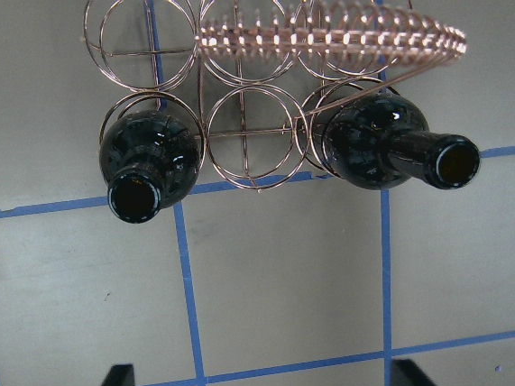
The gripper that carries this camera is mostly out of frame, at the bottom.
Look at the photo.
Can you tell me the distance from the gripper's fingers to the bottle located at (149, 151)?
approximately 5.9 in
